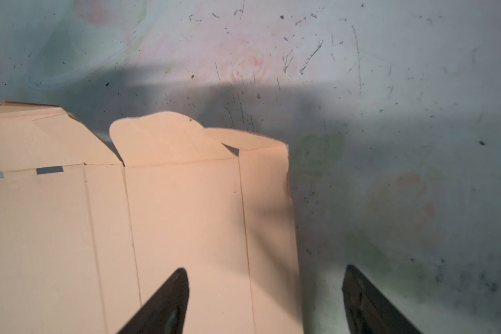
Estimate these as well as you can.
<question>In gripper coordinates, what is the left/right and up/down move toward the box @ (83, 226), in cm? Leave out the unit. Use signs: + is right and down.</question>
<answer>[-15.8, 4.6]</answer>
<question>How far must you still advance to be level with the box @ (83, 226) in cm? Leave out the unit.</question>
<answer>8.0</answer>
